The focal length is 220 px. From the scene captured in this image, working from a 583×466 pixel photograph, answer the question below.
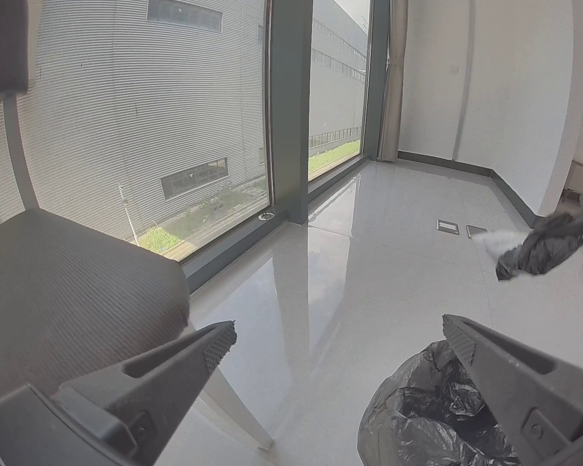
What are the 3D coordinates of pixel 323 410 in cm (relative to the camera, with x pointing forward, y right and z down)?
(39.8, 5.2, 37.2)

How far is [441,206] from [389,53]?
1513mm

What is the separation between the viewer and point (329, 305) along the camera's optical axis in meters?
0.639

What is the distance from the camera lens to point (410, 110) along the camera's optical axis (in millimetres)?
1851

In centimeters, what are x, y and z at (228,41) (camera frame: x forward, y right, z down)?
(59.5, -23.9, -63.3)

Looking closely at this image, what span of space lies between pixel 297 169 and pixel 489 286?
87.4 cm

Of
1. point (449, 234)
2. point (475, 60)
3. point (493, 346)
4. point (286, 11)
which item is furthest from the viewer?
point (475, 60)

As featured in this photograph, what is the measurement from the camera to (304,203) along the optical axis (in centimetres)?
100.4

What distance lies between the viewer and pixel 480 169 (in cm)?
170.9

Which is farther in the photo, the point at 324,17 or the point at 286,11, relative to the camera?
the point at 324,17

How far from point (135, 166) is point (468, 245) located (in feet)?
4.142

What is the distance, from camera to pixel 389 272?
73.4cm

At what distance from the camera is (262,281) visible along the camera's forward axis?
0.741 metres

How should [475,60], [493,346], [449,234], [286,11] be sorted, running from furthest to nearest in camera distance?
[475,60], [449,234], [286,11], [493,346]

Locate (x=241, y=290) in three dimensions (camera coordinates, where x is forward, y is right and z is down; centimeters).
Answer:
(70.6, -15.9, 18.3)

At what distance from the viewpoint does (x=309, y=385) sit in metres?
0.450

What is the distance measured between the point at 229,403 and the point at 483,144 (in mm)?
2604

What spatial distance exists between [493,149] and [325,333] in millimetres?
2380

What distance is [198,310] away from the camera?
2.098 feet

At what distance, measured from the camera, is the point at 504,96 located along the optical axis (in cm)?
124.5

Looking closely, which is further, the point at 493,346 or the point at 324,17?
the point at 324,17

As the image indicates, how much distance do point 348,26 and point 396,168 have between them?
4.136 feet

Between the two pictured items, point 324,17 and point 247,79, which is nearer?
point 247,79
